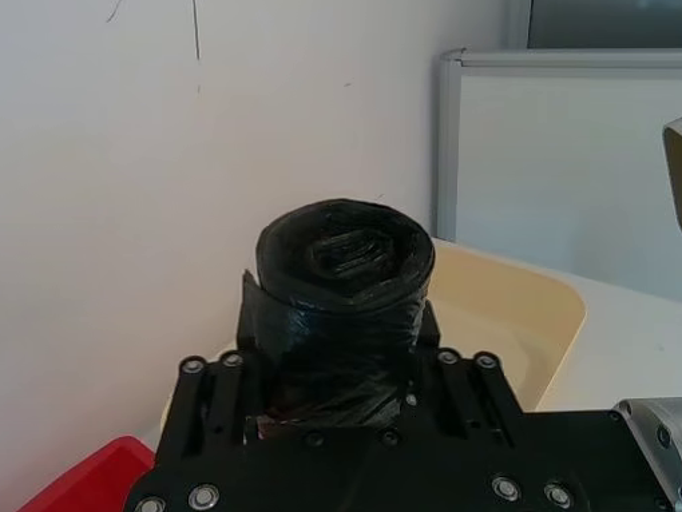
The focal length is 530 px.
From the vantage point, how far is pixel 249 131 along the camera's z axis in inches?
19.44

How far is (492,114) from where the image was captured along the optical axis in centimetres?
74.5

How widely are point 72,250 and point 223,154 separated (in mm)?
157

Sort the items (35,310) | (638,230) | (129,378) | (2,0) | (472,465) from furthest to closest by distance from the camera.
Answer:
1. (638,230)
2. (129,378)
3. (35,310)
4. (2,0)
5. (472,465)

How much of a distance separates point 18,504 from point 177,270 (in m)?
0.222

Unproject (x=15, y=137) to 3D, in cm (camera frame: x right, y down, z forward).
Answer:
(-21.0, -7.7, 33.5)

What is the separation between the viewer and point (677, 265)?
0.715 metres

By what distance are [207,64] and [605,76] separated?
500 mm

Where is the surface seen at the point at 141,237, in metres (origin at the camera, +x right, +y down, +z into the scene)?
(-0.164, -0.015, 0.429)

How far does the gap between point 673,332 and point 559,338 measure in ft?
0.478

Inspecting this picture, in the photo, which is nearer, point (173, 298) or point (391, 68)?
point (173, 298)

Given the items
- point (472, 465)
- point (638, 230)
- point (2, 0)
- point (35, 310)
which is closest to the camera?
point (472, 465)

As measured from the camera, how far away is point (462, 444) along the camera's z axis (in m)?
0.114

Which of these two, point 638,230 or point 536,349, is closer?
point 536,349

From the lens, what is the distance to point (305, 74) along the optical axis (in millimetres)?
539

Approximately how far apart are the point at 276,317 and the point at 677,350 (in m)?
0.582

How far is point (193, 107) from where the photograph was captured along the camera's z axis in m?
0.439

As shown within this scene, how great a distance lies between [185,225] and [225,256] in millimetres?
61

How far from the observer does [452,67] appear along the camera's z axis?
0.741 m

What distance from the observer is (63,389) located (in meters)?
0.407

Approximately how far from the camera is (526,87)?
712 mm

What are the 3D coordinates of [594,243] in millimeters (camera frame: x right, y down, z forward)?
(361, -17, 754)

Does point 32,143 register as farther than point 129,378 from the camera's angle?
No
